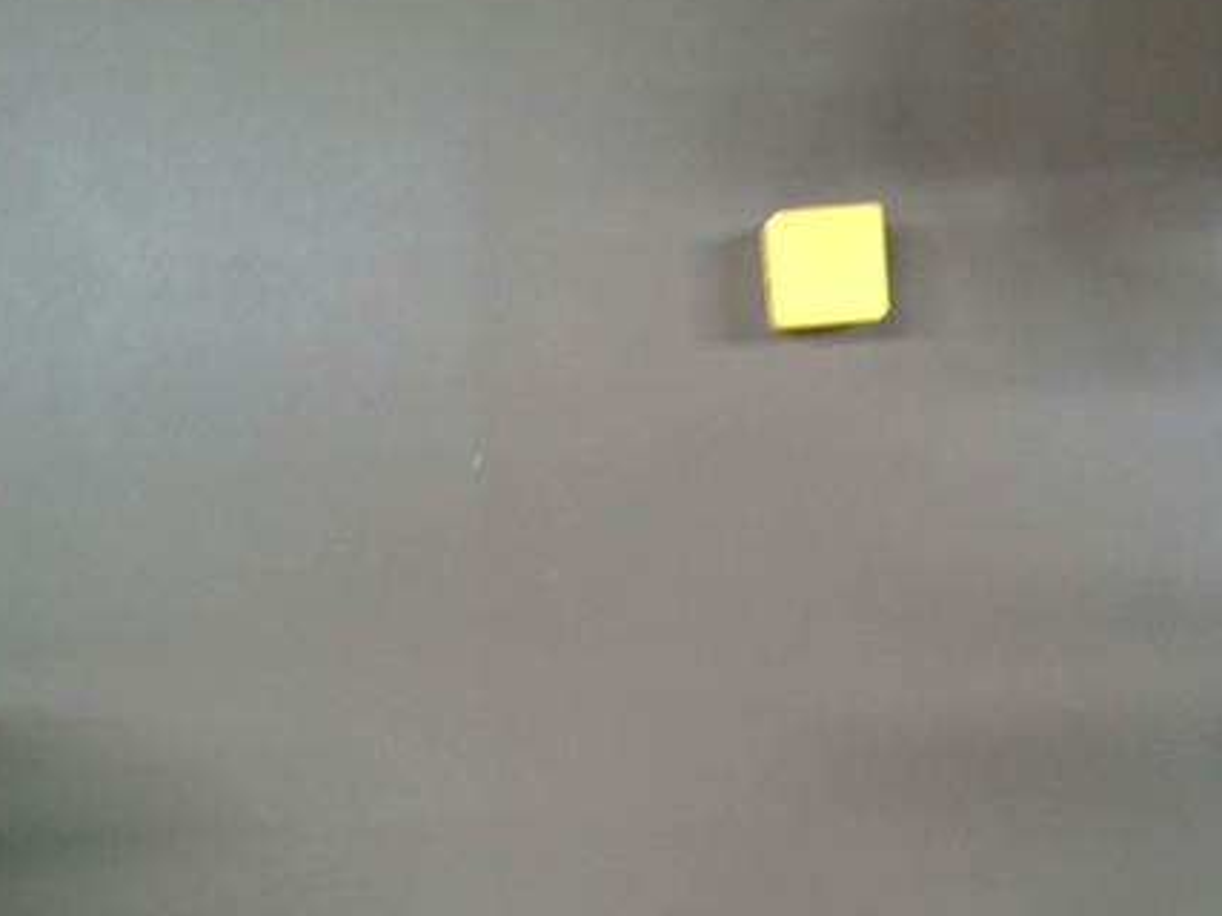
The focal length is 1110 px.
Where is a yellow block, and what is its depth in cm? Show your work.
Pixel: (819, 250)
Edges: (820, 208), (829, 328)
Span in the image = sqrt((829 - 820)^2 + (328 - 208)^2) = 120 px
True span ≈ 5.2 cm
Depth = focal length * true span / span in the image = 1110 * 5.2 / 120 = 48.1 cm
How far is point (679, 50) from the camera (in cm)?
52.2
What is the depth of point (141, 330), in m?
0.541
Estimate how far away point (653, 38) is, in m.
0.521
